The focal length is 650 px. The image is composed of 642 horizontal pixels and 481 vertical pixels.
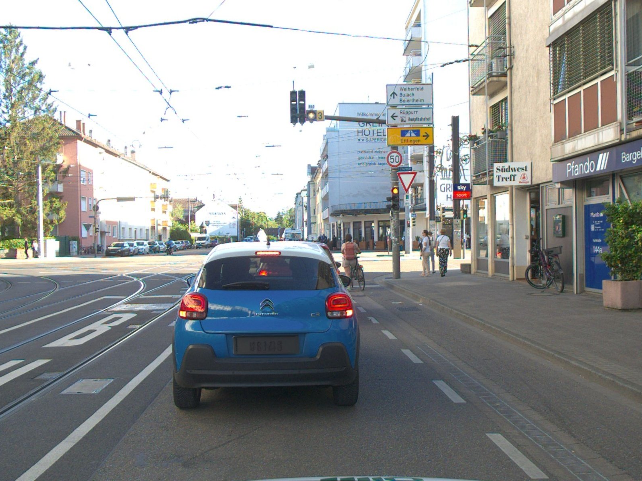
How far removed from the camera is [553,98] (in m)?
14.4

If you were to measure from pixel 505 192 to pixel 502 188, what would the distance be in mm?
185

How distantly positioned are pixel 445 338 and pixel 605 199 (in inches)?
228

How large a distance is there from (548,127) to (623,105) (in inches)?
189

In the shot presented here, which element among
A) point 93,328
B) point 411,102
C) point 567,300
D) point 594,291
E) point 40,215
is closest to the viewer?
point 93,328

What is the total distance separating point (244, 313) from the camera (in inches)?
221

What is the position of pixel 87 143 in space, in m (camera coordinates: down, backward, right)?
(-10.23, -72.34, -25.84)

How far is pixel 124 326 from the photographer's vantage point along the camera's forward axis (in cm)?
1136

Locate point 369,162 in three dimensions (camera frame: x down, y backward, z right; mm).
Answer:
(-8584, -74165, 5578)

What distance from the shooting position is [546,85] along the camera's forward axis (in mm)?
16478

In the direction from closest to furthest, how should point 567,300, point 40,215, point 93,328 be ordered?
point 93,328
point 567,300
point 40,215

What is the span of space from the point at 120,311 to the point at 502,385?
938 centimetres

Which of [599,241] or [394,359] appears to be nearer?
[394,359]

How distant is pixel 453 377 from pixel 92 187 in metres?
72.5

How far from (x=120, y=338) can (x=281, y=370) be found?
5445 mm

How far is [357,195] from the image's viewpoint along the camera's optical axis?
74041 mm

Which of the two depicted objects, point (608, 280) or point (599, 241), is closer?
point (608, 280)

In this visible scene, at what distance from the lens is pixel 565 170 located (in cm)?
1425

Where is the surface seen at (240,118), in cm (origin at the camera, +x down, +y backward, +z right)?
(-418, -2323, -285)

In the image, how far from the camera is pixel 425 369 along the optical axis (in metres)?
7.71

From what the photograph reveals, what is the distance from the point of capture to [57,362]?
8.18 meters

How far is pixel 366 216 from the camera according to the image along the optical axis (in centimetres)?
7180

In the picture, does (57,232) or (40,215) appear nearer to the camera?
(40,215)
